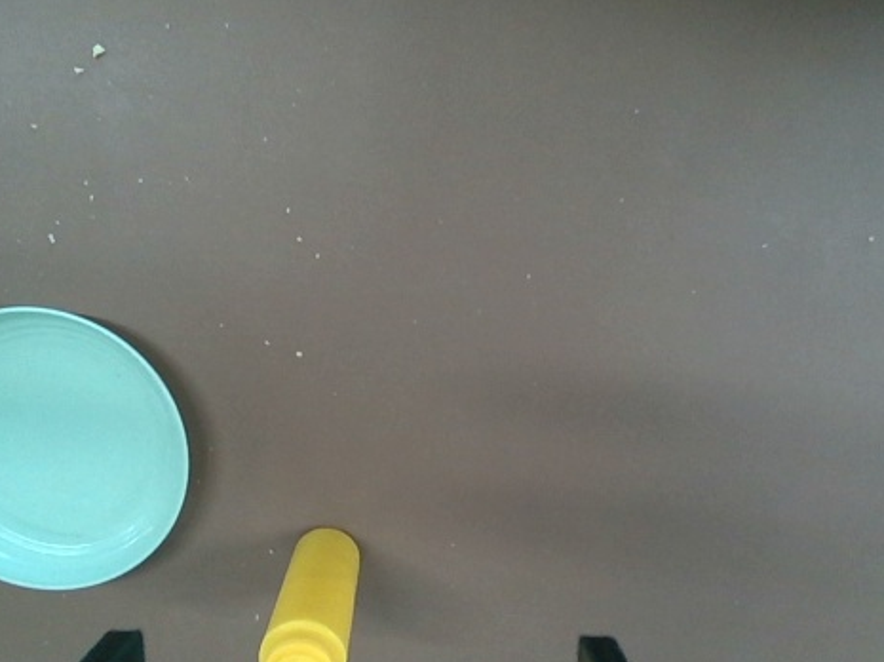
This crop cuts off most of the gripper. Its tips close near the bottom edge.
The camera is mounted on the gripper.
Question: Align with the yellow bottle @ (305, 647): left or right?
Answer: left

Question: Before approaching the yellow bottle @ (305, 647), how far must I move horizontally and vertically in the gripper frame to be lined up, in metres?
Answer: 0.047 m left and 0.106 m down

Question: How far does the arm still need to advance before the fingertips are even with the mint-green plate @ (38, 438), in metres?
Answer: 0.348 m

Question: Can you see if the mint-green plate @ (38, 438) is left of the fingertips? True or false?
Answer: true

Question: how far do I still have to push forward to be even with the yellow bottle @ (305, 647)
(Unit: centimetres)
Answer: 21.5 cm

